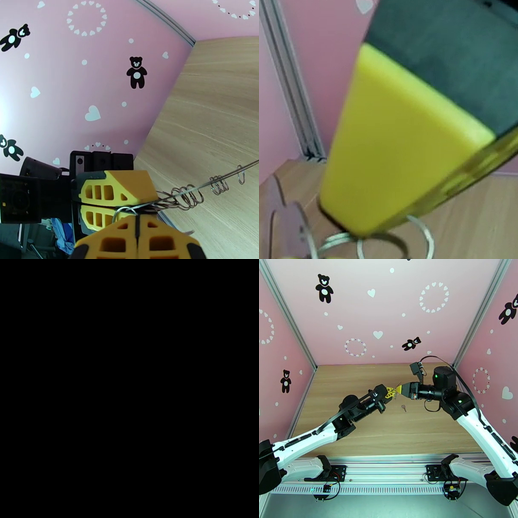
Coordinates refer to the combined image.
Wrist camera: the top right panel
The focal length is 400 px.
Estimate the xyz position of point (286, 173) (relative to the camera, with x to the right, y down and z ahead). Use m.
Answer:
(-0.217, 0.096, 0.834)

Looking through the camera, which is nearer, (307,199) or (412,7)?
(412,7)

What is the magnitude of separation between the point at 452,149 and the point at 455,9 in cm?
3.5

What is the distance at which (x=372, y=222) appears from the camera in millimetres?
86

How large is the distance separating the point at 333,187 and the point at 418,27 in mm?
41

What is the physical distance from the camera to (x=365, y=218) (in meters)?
0.087

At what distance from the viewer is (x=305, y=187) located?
0.772m

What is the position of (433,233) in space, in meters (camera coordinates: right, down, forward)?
(0.072, 0.157, 0.589)

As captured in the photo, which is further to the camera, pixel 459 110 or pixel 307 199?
pixel 307 199

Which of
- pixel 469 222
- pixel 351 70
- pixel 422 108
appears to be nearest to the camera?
pixel 422 108

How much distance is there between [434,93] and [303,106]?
832mm

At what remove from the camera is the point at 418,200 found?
8.4cm

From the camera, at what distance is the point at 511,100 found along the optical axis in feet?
0.276

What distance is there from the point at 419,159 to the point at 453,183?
0.015 metres

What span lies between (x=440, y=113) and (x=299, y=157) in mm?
883

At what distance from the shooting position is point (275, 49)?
2.738 ft

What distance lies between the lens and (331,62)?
0.817m

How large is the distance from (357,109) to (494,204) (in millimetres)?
570

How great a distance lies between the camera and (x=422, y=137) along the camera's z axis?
0.082 m

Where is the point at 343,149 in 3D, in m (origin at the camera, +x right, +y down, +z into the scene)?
(-0.010, 0.004, 0.087)

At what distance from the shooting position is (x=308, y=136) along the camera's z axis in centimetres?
92.3

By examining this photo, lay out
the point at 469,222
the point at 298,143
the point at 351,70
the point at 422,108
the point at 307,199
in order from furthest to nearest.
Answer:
the point at 298,143, the point at 351,70, the point at 307,199, the point at 469,222, the point at 422,108
